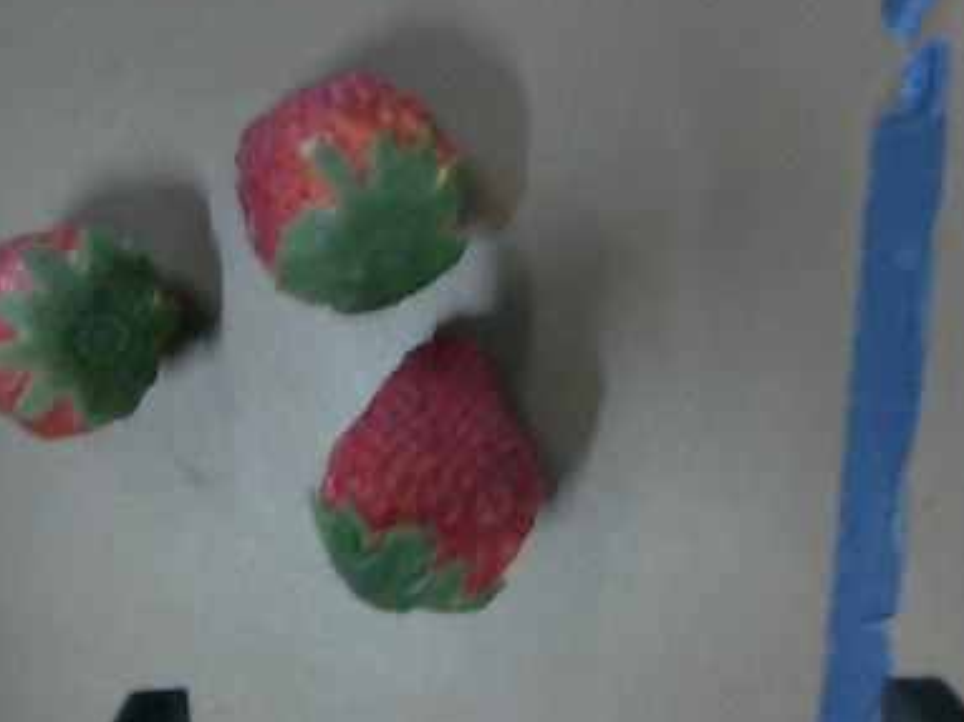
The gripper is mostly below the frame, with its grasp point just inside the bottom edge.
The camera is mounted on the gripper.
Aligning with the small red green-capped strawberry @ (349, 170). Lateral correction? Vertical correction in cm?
2.4cm left and 7.4cm up
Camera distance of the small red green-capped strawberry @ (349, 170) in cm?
15.4cm
